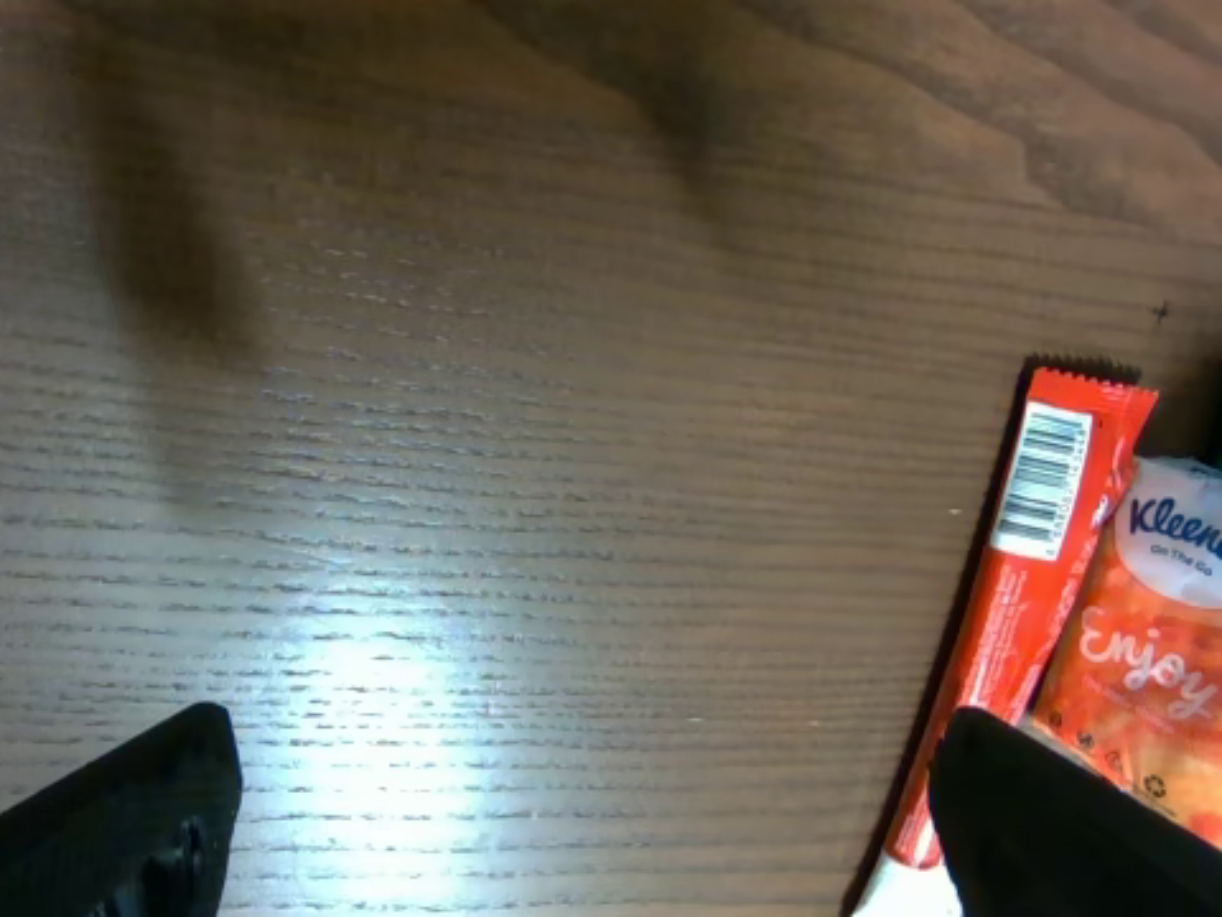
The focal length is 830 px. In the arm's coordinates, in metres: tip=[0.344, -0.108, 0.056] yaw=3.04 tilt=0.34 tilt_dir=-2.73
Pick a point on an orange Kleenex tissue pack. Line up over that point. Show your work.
Orange Kleenex tissue pack: pixel (1210, 699)
Spot straight below the gripper: (470, 539)
Error right in the image ≈ 0.144 m
Error up in the image ≈ -0.034 m
Image right, in the arm's axes = (cos(yaw), sin(yaw)) = (cos(3.04), sin(3.04)) = (-0.995, 0.101)
Image up, in the arm's axes = (-sin(yaw), cos(yaw)) = (-0.101, -0.995)
Move = error right · image right + error up · image up = 0.144 · (-0.995, 0.101) + (-0.034) · (-0.101, -0.995) = (-0.140, 0.048) m
Target = tip + move = (0.344, -0.108) + (-0.140, 0.048) = (0.204, -0.060) m
Length of the move = √((-0.140)² + 0.048²) = 0.148 m
Lined up to begin with (within 0.02 m)? 0.148 ≥ 0.02, so no
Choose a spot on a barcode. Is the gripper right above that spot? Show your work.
Barcode: pixel (1045, 472)
Spot straight below the gripper: (470, 539)
Error right in the image ≈ 0.124 m
Error up in the image ≈ 0.008 m
Image right, in the arm's axes = (cos(yaw), sin(yaw)) = (cos(3.04), sin(3.04)) = (-0.995, 0.101)
Image up, in the arm's axes = (-sin(yaw), cos(yaw)) = (-0.101, -0.995)
Move = error right · image right + error up · image up = 0.124 · (-0.995, 0.101) + 0.008 · (-0.101, -0.995) = (-0.124, 0.005) m
Target = tip + move = (0.344, -0.108) + (-0.124, 0.005) = (0.220, -0.103) m
Length of the move = √((-0.124)² + 0.005²) = 0.124 m
Lined up (within 0.02 m)? 0.124 ≥ 0.02, so no
